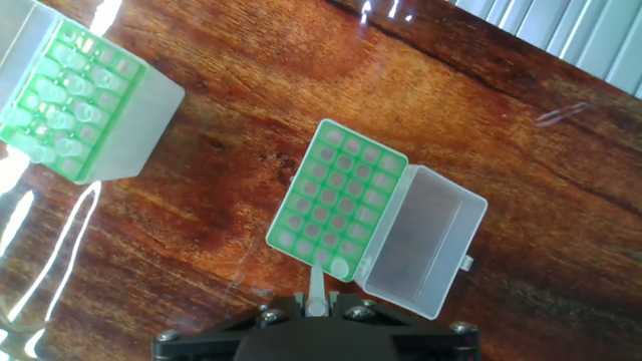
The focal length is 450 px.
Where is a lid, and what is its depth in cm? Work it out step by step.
Location: (413, 260)
Endpoints: (396, 303), (453, 182)
Apparent size = √((453 − 396)² + (303 − 182)²) = 134 px
Physical size ≈ 14.5 cm
Distance = focal length × physical size ÷ apparent size = 450 × 14.5 ÷ 134 = 48.7 cm
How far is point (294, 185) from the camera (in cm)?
39.7
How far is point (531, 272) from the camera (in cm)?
52.7
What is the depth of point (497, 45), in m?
0.526
